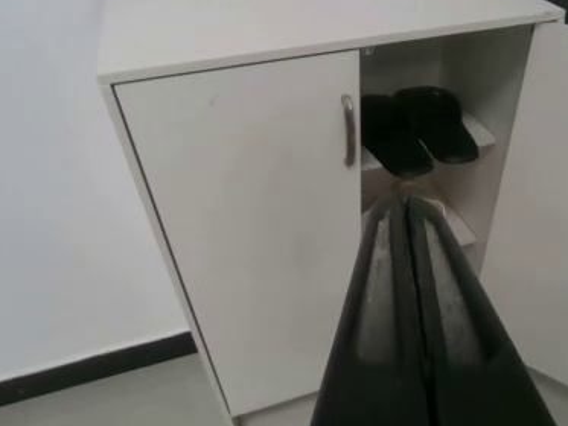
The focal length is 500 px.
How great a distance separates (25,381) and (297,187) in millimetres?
738

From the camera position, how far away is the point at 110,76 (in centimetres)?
42.7

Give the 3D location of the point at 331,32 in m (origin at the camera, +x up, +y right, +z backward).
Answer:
(0.166, 0.045, -0.466)

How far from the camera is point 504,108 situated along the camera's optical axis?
24.34 inches

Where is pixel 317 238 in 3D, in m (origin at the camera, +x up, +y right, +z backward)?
(-0.030, 0.041, -0.598)

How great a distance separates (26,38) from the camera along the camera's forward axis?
2.129 feet

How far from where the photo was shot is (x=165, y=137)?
47.0 cm

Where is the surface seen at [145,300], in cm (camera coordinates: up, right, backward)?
(-15.9, -24.5, -94.8)

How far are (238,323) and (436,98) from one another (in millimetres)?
413

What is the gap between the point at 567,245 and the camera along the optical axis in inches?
24.31

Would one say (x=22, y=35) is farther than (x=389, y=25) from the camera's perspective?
Yes

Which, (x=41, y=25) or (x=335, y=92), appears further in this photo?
(x=41, y=25)

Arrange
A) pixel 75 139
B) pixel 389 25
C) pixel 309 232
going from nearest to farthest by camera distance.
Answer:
pixel 389 25, pixel 309 232, pixel 75 139

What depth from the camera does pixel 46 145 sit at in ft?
2.396

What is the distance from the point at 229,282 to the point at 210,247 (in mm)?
61

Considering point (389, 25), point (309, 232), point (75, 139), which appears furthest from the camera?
point (75, 139)

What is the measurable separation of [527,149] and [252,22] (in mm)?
359

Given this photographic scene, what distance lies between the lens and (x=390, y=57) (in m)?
0.764

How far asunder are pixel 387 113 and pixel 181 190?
1.065ft

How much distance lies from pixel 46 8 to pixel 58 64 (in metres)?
0.066

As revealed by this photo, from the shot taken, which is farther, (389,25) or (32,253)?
(32,253)

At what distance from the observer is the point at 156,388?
0.998 metres

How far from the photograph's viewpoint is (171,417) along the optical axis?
95.6cm
